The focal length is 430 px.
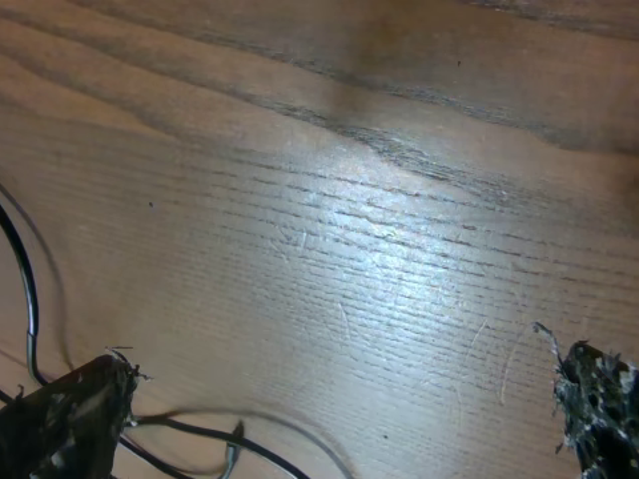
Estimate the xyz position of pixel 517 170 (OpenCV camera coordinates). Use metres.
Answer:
(0.053, -0.018, 0.114)

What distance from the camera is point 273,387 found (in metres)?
0.210

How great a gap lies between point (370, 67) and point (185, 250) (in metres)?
0.108

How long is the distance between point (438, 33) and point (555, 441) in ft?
0.498

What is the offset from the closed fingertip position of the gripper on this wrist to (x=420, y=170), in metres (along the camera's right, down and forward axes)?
(0.027, -0.054, 0.029)

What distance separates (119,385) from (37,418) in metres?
0.025

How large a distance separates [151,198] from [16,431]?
0.118m

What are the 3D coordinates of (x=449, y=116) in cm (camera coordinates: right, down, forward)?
(3.4, -3.3, 11.3)

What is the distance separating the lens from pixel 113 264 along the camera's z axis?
20.5 cm

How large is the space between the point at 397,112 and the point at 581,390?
80mm

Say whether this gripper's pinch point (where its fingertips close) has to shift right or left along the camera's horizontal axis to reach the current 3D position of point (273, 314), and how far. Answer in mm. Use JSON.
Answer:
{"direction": "left", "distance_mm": 21}

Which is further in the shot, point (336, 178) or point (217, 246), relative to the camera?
point (217, 246)

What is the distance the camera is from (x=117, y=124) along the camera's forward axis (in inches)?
6.21

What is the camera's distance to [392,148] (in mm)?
124

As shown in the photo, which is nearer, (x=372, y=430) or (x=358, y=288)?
(x=358, y=288)

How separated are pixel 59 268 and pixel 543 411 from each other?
0.759 ft

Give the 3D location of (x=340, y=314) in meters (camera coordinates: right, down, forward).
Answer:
(0.008, 0.029, 0.167)

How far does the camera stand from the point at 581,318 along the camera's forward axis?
0.130 metres

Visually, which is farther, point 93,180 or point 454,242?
point 93,180

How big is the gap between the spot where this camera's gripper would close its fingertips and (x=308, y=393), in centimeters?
11.4

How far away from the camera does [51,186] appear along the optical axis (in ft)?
0.626

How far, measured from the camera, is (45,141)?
17.7 cm

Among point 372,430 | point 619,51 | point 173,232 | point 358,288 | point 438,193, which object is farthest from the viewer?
point 372,430

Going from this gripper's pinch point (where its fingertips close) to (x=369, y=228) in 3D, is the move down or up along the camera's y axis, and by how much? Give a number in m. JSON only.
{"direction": "up", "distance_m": 0.038}

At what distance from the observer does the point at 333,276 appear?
0.158 meters

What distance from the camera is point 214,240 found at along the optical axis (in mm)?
171

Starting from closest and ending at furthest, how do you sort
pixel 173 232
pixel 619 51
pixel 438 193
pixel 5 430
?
pixel 5 430
pixel 619 51
pixel 438 193
pixel 173 232
